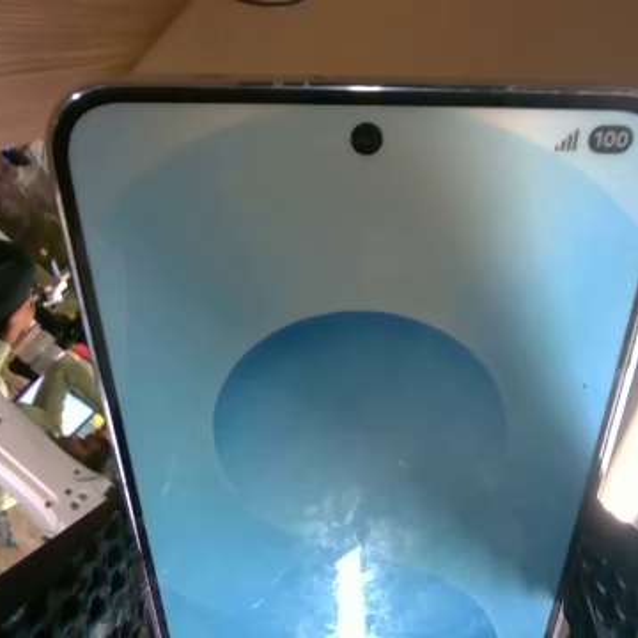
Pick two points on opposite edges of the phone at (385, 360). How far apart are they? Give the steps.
True size ~ 7.5 cm
Endpoints: (94, 360), (631, 360)
Apparent size = 631 - 94 = 537 px
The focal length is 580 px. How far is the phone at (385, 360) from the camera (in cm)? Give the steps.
Depth = focal length * true size / apparent size = 580 * 7.5 / 537 = 8.1 cm
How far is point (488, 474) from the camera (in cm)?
8.7
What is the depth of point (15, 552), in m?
2.829
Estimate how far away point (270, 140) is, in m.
0.069
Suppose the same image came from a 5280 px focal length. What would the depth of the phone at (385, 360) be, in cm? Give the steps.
Depth = focal length * true size / apparent size = 5280 * 7.5 / 537 = 73.7 cm
